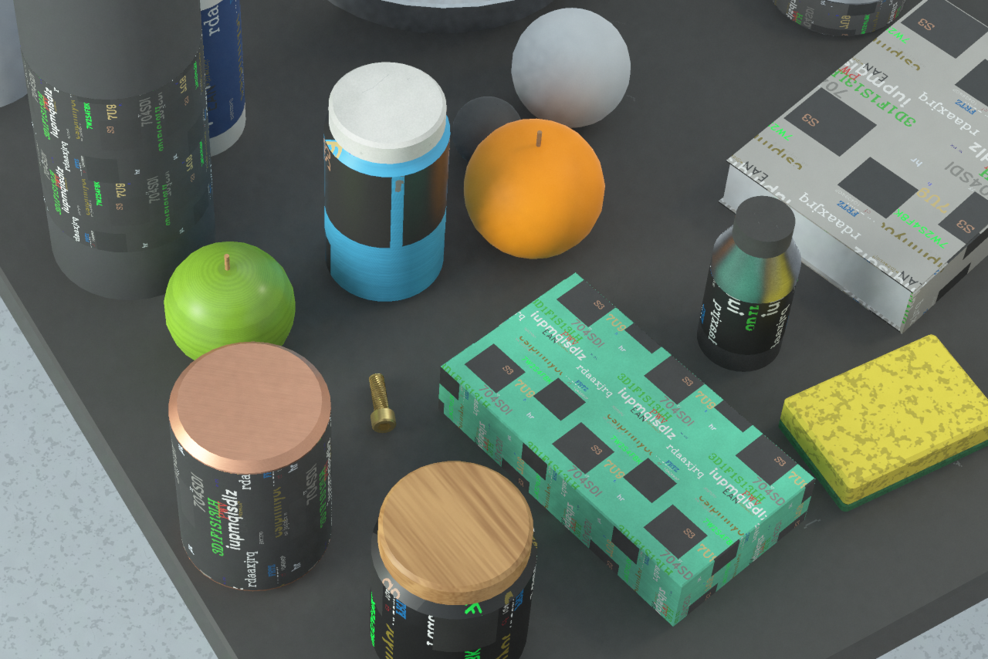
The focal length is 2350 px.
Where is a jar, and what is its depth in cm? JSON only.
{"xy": [452, 566], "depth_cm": 103.8}
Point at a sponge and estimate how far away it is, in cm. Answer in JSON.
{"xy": [887, 422], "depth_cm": 118.7}
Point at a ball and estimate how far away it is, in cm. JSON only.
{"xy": [570, 67], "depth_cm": 128.0}
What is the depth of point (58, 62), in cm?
110.4
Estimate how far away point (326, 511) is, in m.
1.122
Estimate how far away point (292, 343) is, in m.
1.228
